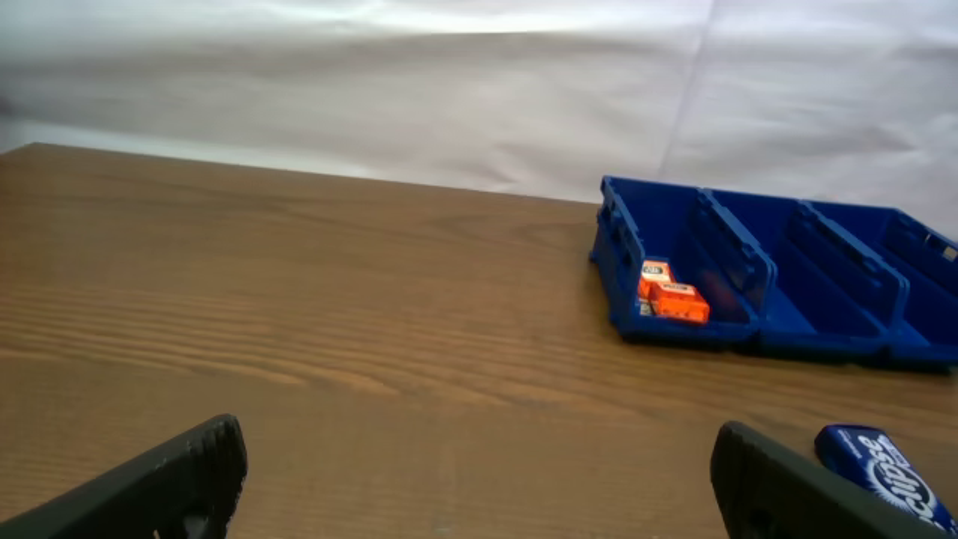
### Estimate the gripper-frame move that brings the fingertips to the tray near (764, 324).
Move 0.203m to the right, 0.121m down and 0.245m forward.

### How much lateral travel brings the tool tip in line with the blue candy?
Something like 0.229m to the right.

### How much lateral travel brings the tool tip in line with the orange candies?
Something like 0.140m to the right.

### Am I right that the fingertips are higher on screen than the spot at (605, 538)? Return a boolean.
True.

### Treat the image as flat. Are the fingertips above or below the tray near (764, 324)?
The fingertips appear below the tray near (764, 324) in the image.

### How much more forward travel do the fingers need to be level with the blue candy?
About 0.140m along the axis.

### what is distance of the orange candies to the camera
About 0.377m from the camera.

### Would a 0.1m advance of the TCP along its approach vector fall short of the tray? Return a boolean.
true

